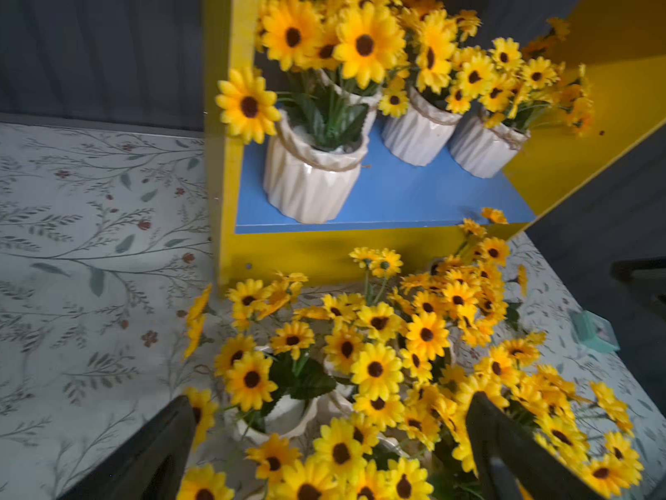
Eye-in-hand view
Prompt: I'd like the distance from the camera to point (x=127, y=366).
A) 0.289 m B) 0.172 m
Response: A

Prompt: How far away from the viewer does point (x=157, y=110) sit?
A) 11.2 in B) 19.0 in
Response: B

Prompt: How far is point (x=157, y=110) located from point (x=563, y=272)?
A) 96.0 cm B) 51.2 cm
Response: A

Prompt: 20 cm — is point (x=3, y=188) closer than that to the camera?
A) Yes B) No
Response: B

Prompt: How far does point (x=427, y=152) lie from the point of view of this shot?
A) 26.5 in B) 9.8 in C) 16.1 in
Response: C

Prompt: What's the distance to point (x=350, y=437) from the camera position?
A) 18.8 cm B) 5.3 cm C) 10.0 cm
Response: A

